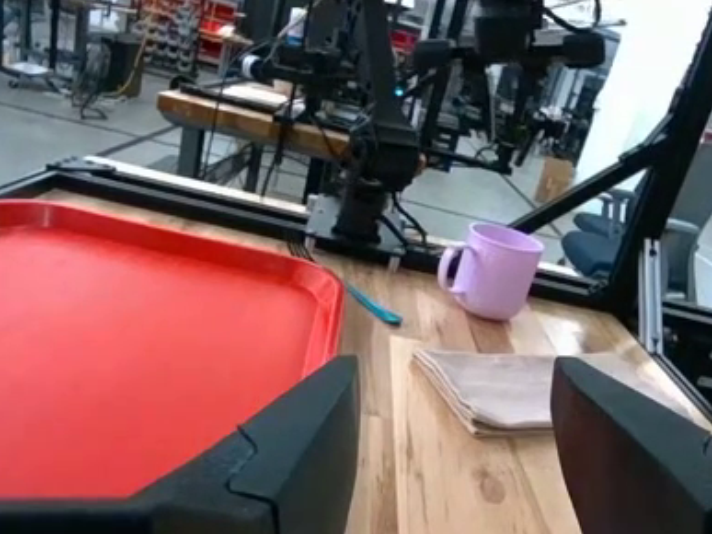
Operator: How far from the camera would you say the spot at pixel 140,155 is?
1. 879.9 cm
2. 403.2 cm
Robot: 2
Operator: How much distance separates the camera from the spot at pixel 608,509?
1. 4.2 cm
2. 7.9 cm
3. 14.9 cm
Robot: 2
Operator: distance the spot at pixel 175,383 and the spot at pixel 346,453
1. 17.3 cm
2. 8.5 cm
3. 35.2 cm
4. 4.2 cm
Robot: 3
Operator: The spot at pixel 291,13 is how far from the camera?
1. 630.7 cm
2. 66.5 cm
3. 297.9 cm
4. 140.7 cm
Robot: 3
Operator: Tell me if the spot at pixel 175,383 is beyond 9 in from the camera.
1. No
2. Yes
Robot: 2
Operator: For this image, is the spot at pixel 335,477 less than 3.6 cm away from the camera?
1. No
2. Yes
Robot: 1
